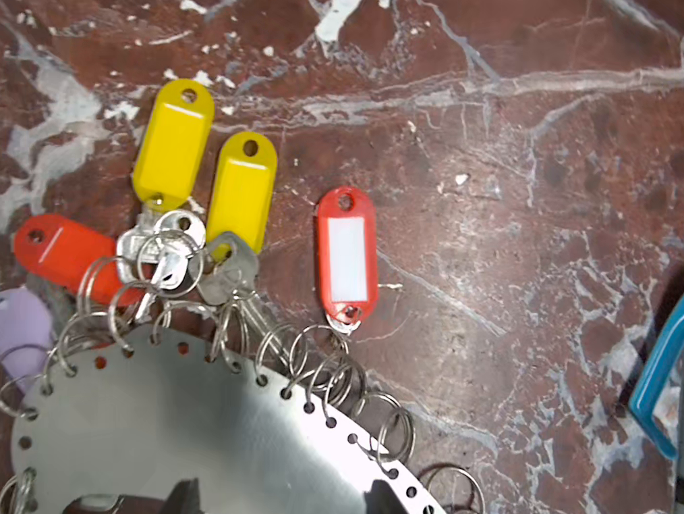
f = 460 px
Taking depth into account, the red key seen at (x=346, y=211) and the lilac key seen at (x=13, y=319) are 13.0 cm apart.
The image puts the red key seen at (x=346, y=211) at a depth of 17.4 cm.
The lilac key seen at (x=13, y=319) lies at roughly 16.8 cm from the camera.
The red key seen at (x=346, y=211) is roughly 2.2 cm across.
